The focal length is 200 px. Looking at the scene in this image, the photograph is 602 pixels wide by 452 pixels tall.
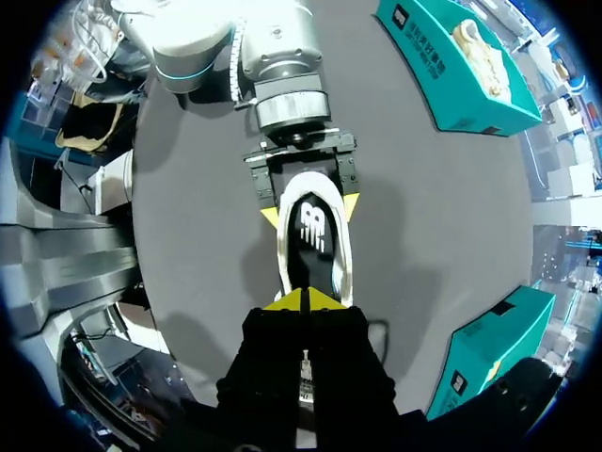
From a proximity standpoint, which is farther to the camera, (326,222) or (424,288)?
(424,288)

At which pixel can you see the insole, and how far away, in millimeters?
[311, 226], 247 millimeters

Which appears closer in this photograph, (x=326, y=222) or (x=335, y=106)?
(x=326, y=222)

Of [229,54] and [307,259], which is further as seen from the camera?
[229,54]

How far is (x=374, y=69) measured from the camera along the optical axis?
11.43 inches

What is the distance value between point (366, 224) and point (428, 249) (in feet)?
0.40

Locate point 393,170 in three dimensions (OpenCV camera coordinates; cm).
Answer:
(13.9, -7.2, 28.7)

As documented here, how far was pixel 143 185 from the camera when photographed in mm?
298

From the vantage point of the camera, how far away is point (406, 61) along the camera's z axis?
0.29 m

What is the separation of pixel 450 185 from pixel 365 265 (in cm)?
20.9

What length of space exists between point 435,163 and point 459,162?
0.06m

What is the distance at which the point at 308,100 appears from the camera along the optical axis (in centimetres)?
14.6

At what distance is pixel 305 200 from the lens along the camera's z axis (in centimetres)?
24.9

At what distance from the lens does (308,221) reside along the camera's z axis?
9.74 inches

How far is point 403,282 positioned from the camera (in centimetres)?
28.2

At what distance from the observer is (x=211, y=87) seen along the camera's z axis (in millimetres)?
297

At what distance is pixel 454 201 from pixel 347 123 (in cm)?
23.3

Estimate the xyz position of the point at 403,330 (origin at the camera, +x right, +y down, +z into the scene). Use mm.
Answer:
(174, 200, 279)
